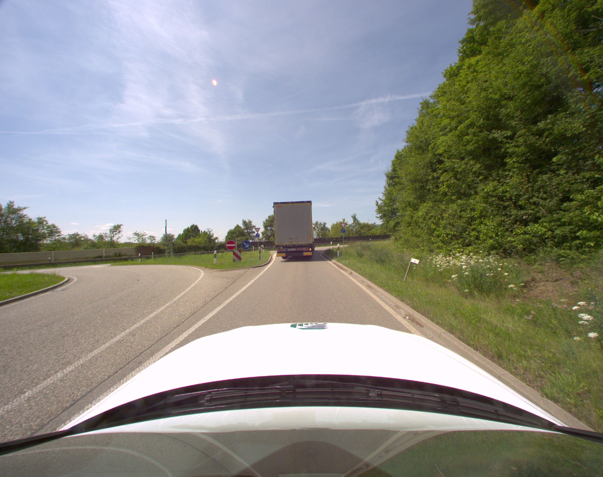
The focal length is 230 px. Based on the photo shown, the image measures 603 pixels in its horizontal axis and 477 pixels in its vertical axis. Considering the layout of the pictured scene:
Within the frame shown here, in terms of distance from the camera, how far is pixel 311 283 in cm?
742

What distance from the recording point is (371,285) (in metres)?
6.70

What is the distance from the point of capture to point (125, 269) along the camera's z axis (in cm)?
1656

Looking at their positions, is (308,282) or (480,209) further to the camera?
(480,209)

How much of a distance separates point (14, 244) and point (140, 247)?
16872 millimetres

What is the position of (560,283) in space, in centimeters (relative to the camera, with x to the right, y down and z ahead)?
(599, 107, 531)

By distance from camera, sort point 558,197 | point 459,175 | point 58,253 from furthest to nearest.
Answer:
point 58,253 → point 459,175 → point 558,197

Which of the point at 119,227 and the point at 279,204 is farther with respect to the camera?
the point at 119,227

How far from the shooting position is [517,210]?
746 centimetres

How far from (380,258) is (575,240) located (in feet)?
23.6

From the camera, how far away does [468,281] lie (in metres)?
6.15

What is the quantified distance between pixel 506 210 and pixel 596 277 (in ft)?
12.1

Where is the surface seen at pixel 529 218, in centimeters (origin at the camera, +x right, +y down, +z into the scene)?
(710, -59, 715)

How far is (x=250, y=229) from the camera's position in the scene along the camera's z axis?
57.5 meters

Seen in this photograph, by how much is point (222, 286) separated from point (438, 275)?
7.40 meters

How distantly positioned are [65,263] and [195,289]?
121 feet

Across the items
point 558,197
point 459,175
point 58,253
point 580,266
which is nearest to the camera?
point 580,266

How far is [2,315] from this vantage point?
5318 millimetres

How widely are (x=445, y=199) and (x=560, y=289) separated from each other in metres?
7.39

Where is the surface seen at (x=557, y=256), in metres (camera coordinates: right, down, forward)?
(6.50, 0.50, 5.83)

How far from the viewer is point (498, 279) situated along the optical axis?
18.7 ft

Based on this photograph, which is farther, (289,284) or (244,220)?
(244,220)

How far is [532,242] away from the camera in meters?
6.77
